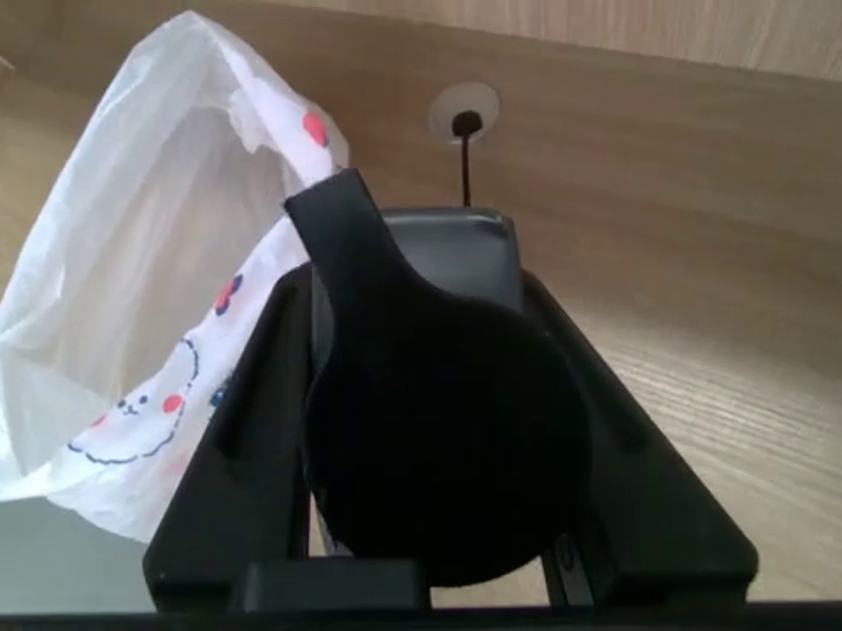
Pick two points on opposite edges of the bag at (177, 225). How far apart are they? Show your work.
Real size ≈ 31.7 cm
Opposite edges: (26, 496), (266, 66)
Apparent size = √((266 − 26)² + (496 − 66)²) = 492 px
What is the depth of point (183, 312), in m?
0.495
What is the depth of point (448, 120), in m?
0.474
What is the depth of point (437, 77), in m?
0.494
